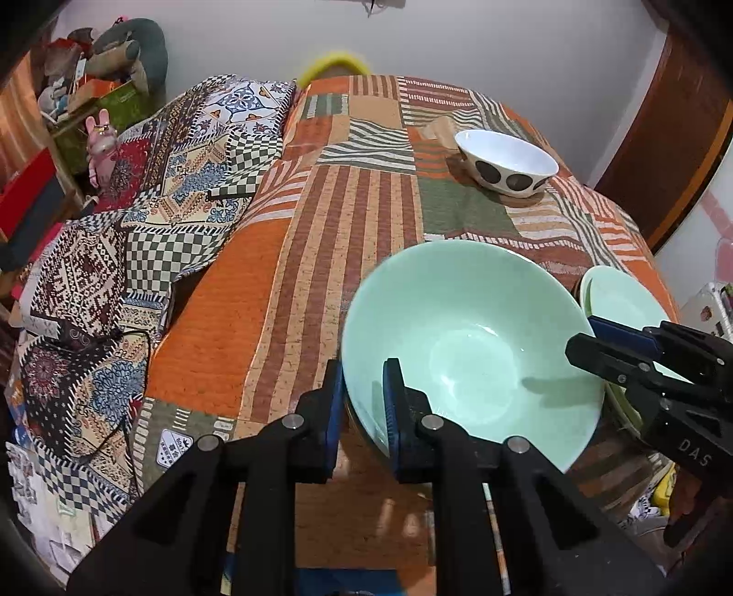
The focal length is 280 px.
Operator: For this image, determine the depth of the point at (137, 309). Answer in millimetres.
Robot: 326 millimeters
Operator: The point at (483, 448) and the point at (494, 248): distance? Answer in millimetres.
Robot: 130 millimeters
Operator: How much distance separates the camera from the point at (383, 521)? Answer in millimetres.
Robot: 119 millimeters
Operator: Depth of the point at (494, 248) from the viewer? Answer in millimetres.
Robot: 164 millimeters
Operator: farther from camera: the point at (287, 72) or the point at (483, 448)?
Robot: the point at (287, 72)
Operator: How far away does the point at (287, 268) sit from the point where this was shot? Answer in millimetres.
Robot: 218 millimeters
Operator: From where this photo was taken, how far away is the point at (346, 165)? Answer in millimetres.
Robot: 310 millimeters
